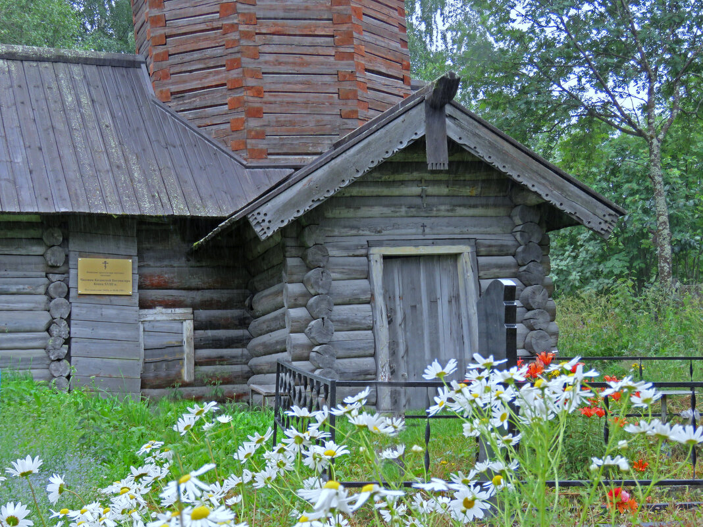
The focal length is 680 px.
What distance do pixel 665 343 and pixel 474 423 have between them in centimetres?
894

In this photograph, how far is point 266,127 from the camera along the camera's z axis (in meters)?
10.4

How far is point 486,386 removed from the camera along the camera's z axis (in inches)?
92.9

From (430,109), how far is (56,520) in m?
5.66

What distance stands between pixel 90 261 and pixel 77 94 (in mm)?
3264

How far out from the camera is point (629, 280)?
40.4ft

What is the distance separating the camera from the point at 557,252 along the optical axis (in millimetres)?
23844

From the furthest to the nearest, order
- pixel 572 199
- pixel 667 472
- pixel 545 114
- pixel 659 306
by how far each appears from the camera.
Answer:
pixel 545 114
pixel 659 306
pixel 572 199
pixel 667 472

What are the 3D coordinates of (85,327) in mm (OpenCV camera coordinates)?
(-3385, 812, 8594)

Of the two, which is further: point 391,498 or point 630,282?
point 630,282

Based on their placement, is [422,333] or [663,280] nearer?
[422,333]

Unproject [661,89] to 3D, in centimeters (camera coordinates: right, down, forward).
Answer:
(695, -392, 1518)

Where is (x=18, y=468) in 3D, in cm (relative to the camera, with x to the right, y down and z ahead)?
(-133, 82, 270)

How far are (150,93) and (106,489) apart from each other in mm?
8892

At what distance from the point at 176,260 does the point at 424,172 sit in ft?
12.1

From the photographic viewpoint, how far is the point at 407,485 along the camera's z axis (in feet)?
14.4

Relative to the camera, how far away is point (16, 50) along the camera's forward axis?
421 inches

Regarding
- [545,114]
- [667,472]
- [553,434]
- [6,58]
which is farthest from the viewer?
[545,114]

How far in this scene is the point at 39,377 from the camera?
8391mm

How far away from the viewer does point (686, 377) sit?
826 cm

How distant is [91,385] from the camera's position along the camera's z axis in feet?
27.7

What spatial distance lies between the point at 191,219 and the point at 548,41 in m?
9.91

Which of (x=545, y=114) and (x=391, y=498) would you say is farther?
(x=545, y=114)
